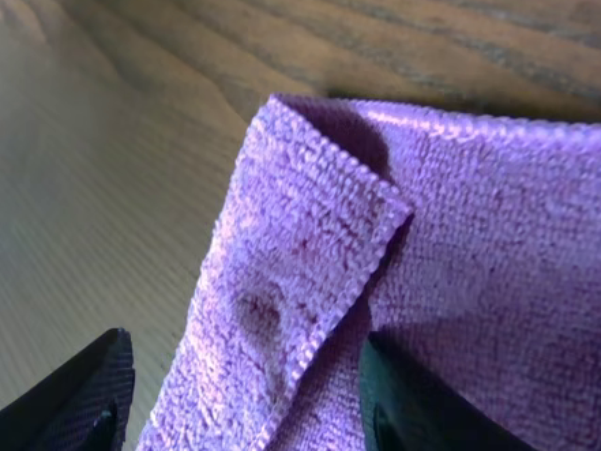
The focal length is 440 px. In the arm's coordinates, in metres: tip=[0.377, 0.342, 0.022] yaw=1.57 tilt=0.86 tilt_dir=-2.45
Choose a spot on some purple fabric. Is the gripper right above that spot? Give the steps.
Purple fabric: pixel (468, 233)
Spot straight below the gripper: (268, 360)
Offset right in the picture ≈ 0.044 m
Offset up in the picture ≈ 0.027 m
Picture right, in the arm's axes = (cos(yaw), sin(yaw)) = (cos(1.57), sin(1.57)) = (0.001, 1.000)
Picture up, in the arm's axes = (-sin(yaw), cos(yaw)) = (-1.000, 0.001)
Move = offset right · picture right + offset up · picture up = 0.044 · (0.001, 1.000) + 0.027 · (-1.000, 0.001) = (-0.027, 0.044) m
Target = tip + move = (0.377, 0.342) + (-0.027, 0.044) = (0.350, 0.386) m
Distance to move = √((-0.027)² + 0.044²) = 0.052 m
Lined up (within 0.02 m)? 0.052 ≥ 0.02, so no
